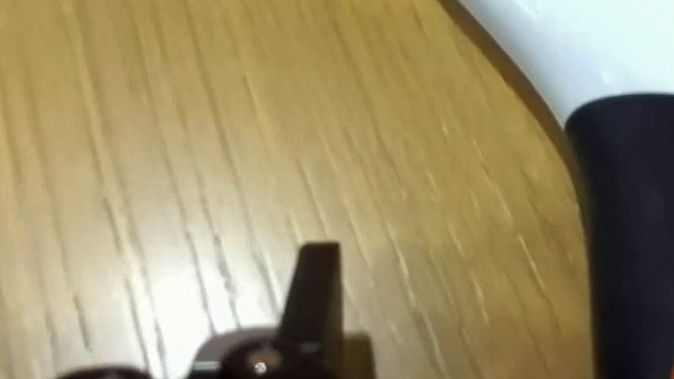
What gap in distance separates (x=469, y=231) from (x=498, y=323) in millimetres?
21

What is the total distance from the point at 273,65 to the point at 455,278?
6.7 centimetres

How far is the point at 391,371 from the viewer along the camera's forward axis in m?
0.174

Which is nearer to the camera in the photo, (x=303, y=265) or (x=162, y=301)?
(x=303, y=265)

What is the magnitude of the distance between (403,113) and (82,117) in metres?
0.072

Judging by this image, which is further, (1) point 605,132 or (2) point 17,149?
(2) point 17,149

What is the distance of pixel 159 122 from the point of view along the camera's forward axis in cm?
20.0

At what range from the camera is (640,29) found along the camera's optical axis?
7.41 inches

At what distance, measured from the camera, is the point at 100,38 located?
0.689ft

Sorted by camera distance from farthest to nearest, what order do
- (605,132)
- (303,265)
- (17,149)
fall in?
(17,149) → (605,132) → (303,265)

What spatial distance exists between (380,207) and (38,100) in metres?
0.081

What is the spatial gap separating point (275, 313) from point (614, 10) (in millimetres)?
100

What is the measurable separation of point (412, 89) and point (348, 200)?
3.3 centimetres

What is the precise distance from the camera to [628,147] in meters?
0.171

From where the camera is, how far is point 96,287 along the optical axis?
0.598 feet

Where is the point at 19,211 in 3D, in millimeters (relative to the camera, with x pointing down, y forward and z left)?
(5, 190, 66)

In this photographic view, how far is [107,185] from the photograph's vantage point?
0.633 feet

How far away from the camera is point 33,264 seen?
7.26 inches

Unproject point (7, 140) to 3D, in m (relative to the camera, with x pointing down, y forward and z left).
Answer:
(-0.011, 0.197, 0.072)

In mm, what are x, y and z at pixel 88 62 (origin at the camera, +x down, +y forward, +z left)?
(-30, 207, 57)

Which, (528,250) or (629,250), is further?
(528,250)

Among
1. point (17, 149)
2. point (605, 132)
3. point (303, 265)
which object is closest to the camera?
point (303, 265)

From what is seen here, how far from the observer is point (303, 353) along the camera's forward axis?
0.117 m
